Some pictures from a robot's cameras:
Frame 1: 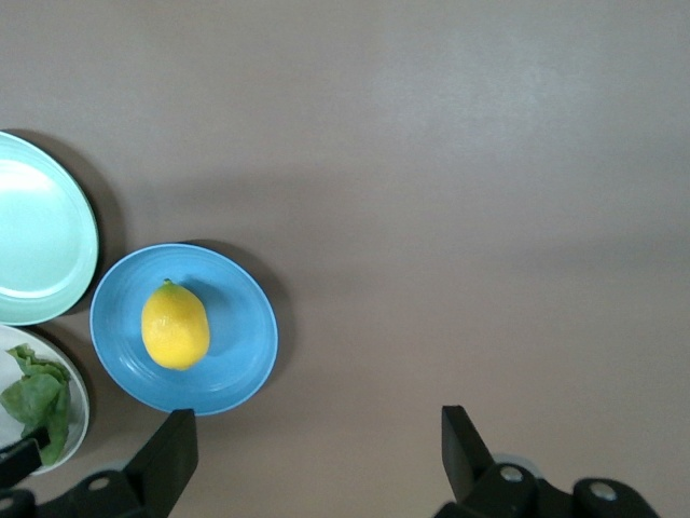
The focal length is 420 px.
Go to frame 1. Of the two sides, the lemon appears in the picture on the left.
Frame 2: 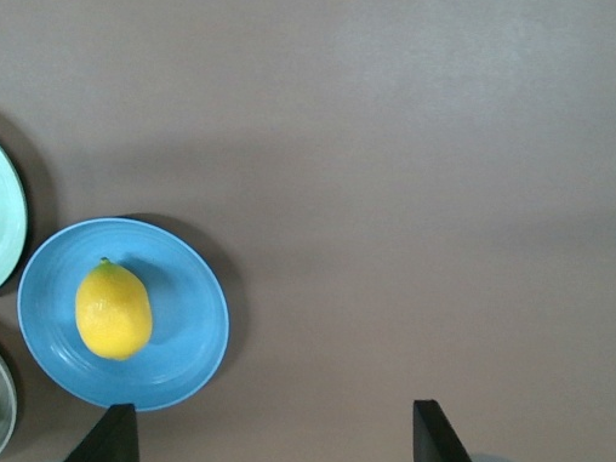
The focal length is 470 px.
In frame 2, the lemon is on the left.
